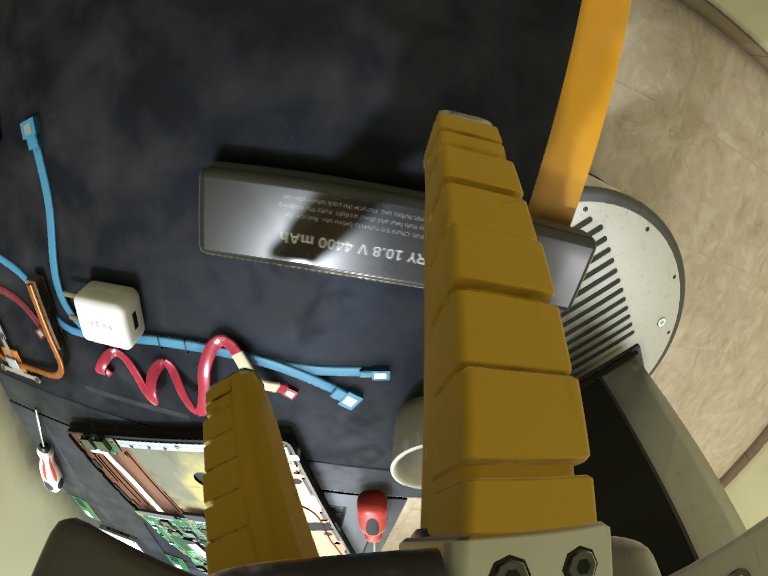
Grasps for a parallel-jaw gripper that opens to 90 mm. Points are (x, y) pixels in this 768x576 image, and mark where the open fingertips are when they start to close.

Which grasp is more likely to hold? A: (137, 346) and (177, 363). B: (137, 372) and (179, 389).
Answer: B

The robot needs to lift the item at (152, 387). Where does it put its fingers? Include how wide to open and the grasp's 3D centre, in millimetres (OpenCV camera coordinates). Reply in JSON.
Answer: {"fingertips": [[138, 368], [177, 382]], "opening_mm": 33, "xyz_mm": [-163, 63, 242]}

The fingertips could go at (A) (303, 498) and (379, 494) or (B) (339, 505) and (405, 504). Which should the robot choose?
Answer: B

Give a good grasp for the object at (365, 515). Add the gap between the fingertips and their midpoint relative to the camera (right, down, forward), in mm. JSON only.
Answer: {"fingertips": [[347, 504], [396, 504]], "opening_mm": 45, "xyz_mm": [-11, 200, 318]}

